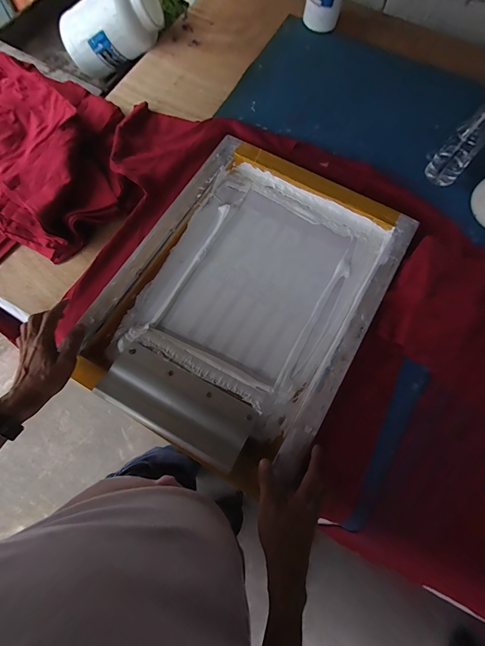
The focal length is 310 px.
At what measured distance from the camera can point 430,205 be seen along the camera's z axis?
0.681 metres

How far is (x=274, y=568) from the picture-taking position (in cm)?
39.3

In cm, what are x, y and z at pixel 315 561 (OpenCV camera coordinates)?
(32.0, 104.4, 136.8)

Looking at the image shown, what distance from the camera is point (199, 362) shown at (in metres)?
0.550

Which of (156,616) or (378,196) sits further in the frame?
(378,196)

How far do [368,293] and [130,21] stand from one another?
2.993 ft

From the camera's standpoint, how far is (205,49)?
0.862 meters

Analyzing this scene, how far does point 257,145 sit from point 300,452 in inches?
25.74

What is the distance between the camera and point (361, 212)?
659 millimetres

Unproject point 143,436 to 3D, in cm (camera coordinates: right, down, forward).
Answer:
(-43.9, 50.5, 138.8)

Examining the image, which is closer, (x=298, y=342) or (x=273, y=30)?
(x=298, y=342)

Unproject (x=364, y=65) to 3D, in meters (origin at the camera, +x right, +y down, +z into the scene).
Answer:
(0.335, -0.707, 0.859)

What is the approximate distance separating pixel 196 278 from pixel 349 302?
1.007ft

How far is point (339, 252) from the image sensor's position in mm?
648

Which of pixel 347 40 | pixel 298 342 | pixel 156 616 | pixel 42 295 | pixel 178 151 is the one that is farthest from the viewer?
pixel 347 40

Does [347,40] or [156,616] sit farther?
[347,40]

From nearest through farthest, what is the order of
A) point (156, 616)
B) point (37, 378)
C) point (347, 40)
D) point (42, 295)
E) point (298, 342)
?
point (156, 616) → point (37, 378) → point (298, 342) → point (42, 295) → point (347, 40)

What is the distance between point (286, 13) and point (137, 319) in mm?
994

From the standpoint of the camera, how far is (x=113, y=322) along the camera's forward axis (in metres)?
0.591

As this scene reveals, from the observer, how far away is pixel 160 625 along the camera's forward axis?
23.6cm

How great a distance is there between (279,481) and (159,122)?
84.2 centimetres

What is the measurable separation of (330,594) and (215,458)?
4.436 feet

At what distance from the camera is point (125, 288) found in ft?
1.959
